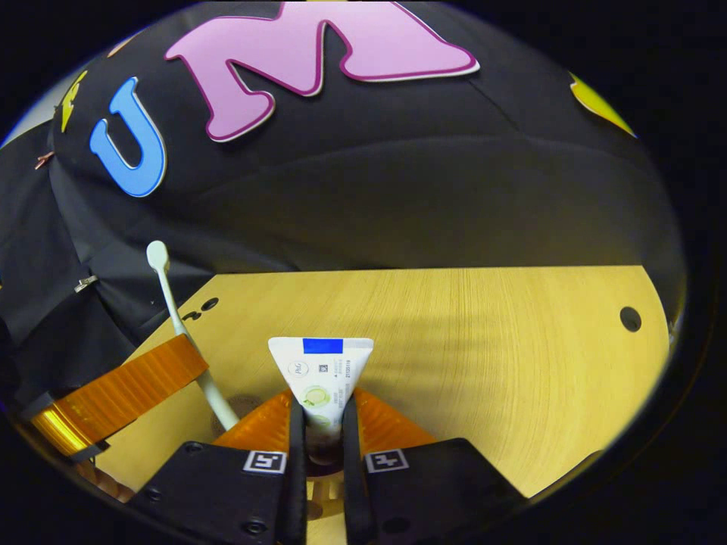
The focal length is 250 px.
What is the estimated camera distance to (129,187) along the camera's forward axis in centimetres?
32.3

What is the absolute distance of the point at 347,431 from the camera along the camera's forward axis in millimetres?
86

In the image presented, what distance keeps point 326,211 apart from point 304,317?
0.620 ft

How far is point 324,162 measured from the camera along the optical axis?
271 millimetres

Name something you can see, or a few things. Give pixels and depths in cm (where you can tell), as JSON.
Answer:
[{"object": "toothbrush", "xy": [167, 292]}, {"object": "white toothpaste tube", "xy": [320, 366], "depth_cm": 10.8}, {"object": "desktop", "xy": [479, 341], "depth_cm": 24.7}]

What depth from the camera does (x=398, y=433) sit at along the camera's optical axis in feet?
0.276

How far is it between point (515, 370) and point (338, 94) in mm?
373

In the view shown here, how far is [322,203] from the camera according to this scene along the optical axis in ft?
1.070

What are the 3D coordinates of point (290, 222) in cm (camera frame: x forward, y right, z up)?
(36.5, -11.3, 9.1)

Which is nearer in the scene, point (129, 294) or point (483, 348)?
point (483, 348)

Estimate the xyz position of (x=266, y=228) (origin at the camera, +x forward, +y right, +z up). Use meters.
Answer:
(0.392, -0.166, 0.087)

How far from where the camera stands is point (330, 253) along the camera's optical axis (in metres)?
0.409

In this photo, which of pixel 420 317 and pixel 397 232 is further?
pixel 397 232

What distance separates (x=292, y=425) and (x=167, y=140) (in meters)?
0.462

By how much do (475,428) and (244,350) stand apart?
342 millimetres

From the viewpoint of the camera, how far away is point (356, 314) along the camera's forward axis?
1.138ft

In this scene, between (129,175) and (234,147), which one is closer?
(234,147)

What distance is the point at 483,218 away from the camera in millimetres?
286
